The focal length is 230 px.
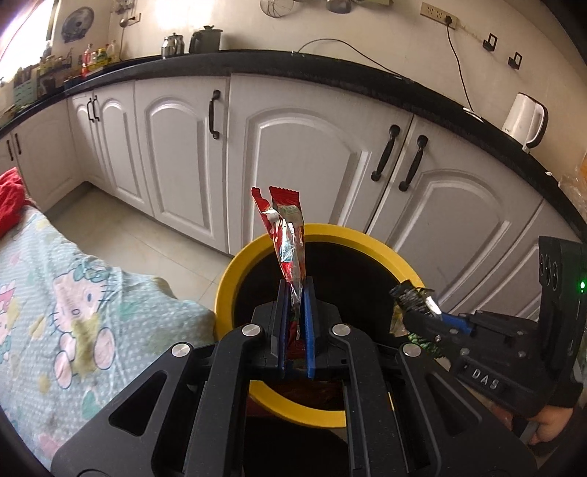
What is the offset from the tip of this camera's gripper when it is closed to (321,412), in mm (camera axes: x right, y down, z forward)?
(25, 124, 23)

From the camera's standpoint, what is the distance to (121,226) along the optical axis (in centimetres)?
90.2

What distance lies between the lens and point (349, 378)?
65mm

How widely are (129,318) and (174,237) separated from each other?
0.88m

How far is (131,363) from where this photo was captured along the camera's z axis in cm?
11.5

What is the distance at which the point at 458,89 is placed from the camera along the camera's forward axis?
58.9 cm

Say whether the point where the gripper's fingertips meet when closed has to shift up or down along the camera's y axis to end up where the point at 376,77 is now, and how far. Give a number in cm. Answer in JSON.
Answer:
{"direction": "up", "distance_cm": 30.3}

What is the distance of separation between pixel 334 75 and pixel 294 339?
0.41 meters

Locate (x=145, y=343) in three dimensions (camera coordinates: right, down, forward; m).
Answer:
(-0.111, 0.082, 0.129)

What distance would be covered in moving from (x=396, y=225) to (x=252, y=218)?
15.29 inches

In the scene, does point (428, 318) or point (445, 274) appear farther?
point (445, 274)

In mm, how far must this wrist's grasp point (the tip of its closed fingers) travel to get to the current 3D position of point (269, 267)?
187

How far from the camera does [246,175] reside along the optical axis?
554mm

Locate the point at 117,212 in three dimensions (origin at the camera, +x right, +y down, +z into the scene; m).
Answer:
(-0.952, -0.115, 0.953)

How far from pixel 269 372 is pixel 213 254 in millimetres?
886

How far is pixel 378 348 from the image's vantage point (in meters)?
0.07

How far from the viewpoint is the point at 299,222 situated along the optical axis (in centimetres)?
13.5

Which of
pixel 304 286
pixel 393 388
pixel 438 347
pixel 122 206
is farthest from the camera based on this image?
pixel 122 206

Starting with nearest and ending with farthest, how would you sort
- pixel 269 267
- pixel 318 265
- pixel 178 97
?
pixel 269 267 < pixel 318 265 < pixel 178 97

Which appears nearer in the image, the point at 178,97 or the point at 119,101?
the point at 178,97

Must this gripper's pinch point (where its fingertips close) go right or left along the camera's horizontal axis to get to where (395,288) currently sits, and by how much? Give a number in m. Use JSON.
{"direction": "right", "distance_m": 0.089}

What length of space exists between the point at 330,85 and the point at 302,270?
38.4 cm

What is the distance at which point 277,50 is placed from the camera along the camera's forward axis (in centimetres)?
75.2

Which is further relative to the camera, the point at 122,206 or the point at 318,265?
the point at 122,206

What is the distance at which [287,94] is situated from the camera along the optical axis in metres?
0.39

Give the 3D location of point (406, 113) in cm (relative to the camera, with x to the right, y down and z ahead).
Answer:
(21.0, -22.3, 33.6)

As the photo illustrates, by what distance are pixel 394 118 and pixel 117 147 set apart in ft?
3.22
